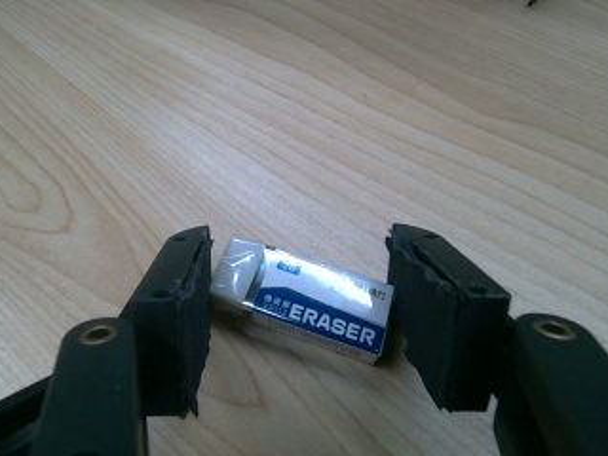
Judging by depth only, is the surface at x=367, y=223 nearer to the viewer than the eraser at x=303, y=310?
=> No.
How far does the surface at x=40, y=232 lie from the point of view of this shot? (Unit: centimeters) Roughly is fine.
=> 12
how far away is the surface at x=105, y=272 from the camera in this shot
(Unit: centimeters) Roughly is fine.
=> 11
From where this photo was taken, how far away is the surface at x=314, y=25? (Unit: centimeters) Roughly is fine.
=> 17
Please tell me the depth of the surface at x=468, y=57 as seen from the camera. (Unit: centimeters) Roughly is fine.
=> 17
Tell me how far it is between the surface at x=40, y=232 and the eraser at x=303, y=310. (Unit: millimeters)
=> 88
